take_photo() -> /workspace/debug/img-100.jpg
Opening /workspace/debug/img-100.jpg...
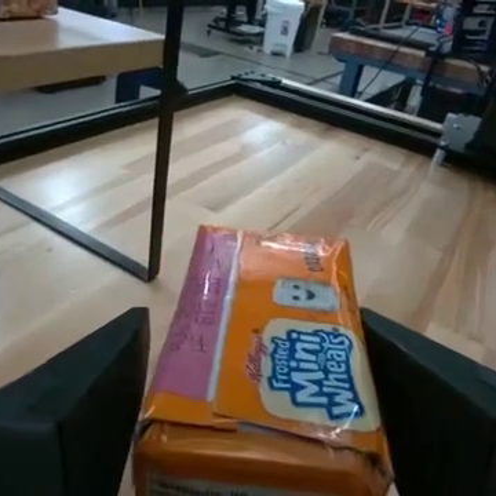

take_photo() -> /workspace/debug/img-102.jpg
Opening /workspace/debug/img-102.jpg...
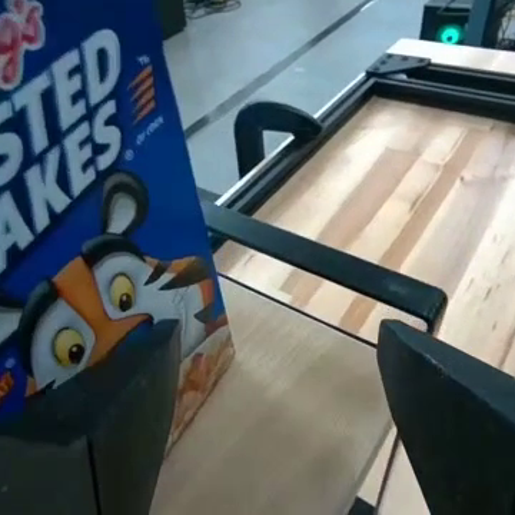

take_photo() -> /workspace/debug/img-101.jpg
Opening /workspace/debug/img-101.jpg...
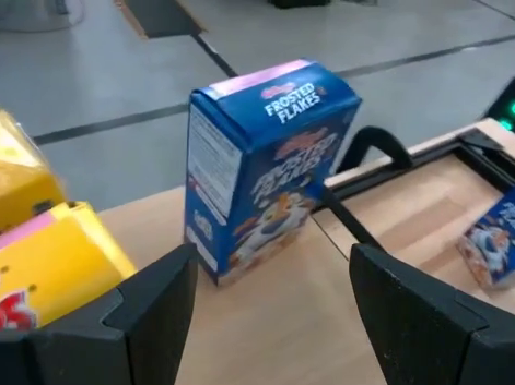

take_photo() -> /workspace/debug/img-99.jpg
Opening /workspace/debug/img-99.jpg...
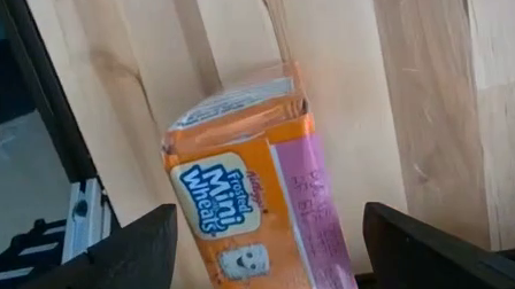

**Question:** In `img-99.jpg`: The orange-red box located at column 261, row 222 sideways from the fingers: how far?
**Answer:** 0.5 centimeters to the left.

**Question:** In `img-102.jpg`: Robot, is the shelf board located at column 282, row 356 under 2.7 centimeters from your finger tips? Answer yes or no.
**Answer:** no

